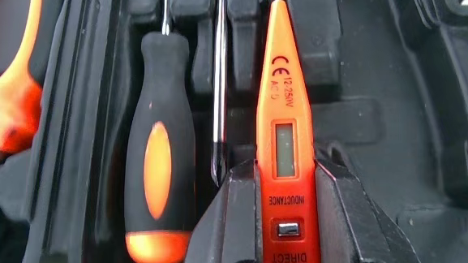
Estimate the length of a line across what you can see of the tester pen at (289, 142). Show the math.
Physical size ~ 1.6 cm
Edge pixels: (256, 144), (312, 142)
Size in pixels = sqrt((312 - 256)**2 + (144 - 142)**2) = 56 px
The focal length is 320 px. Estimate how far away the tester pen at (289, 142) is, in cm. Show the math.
Distance from the camera = focal length * physical size / size in pixels = 320 * 1.6 / 56 = 9.1 cm
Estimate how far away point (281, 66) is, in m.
0.10
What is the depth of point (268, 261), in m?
0.08
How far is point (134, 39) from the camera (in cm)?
12.2
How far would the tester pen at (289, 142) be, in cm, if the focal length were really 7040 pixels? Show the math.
Distance from the camera = focal length * physical size / size in pixels = 7040 * 1.6 / 56 = 201.1 cm
